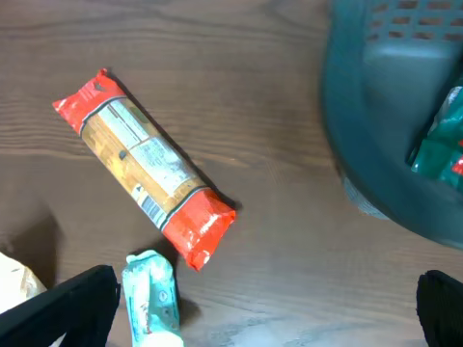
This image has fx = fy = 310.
Relative to the gripper, the teal pack @ (148, 280) is on the left.
The red-ended packet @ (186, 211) is located 29 centimetres from the end effector's fingertips.
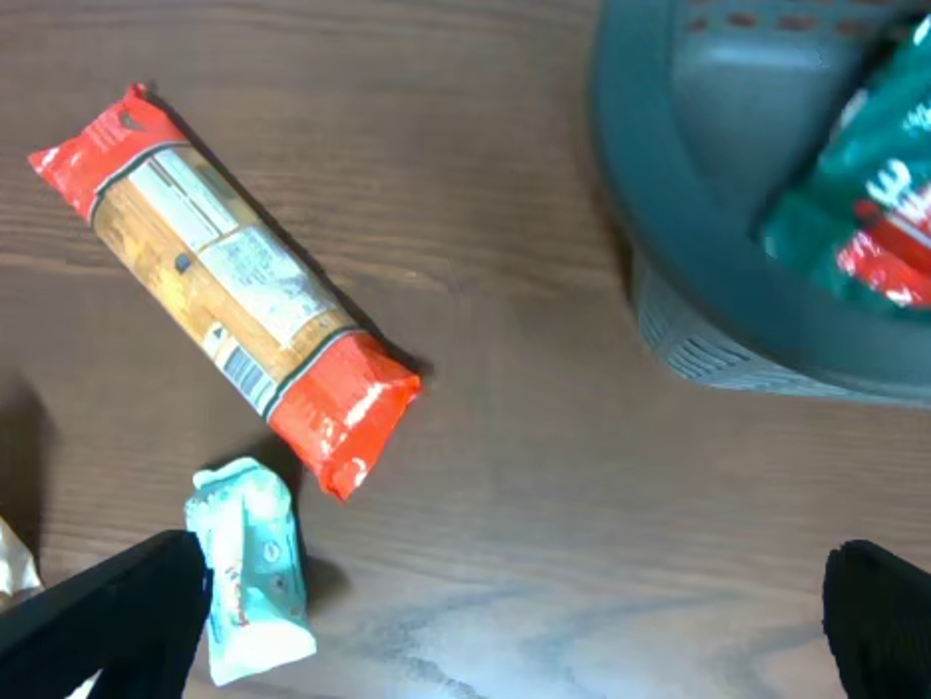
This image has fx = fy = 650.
Relative to the gripper, the teal pack @ (239, 510) is on the left.
The red-ended packet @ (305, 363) is located 31 centimetres from the end effector's fingertips.
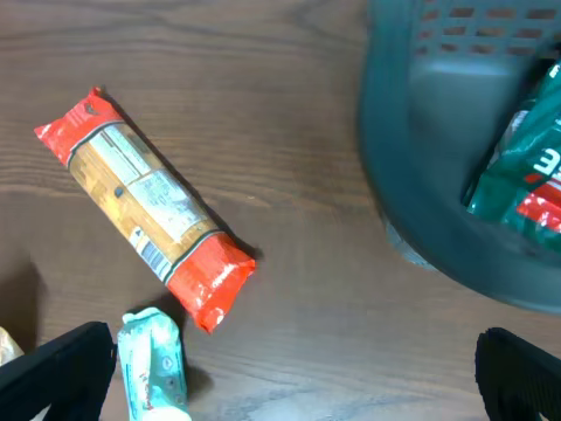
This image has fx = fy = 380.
Relative to the gripper, the teal pack @ (150, 354) is on the left.
The red-ended packet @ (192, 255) is located 30 centimetres from the end effector's fingertips.
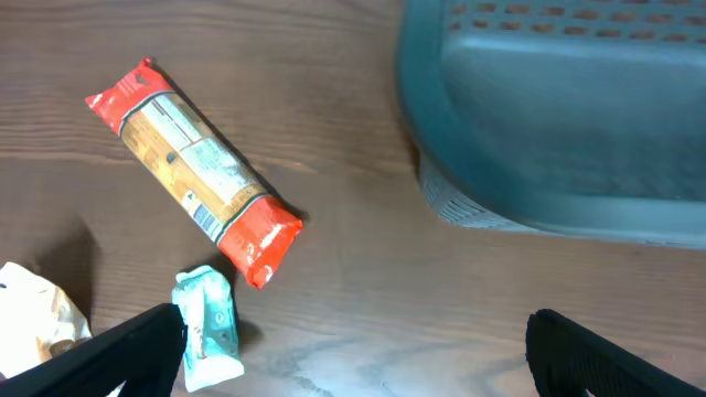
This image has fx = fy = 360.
Relative to the gripper, the red-ended packet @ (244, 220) is on the left.
The teal pack is located 31 centimetres from the end effector's fingertips.
